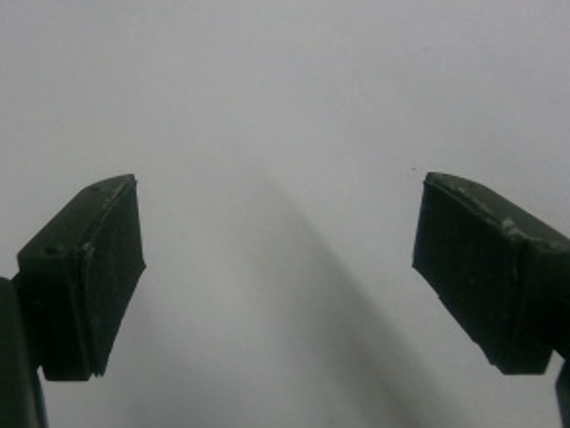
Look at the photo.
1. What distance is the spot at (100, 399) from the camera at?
About 13.0 cm.
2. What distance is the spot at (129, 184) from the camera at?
About 9.8 cm.
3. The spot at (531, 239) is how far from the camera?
About 7.4 cm.
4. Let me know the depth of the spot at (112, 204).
About 8.6 cm.
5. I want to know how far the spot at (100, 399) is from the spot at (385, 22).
About 18.7 cm.
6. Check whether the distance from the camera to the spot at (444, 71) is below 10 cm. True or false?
False.
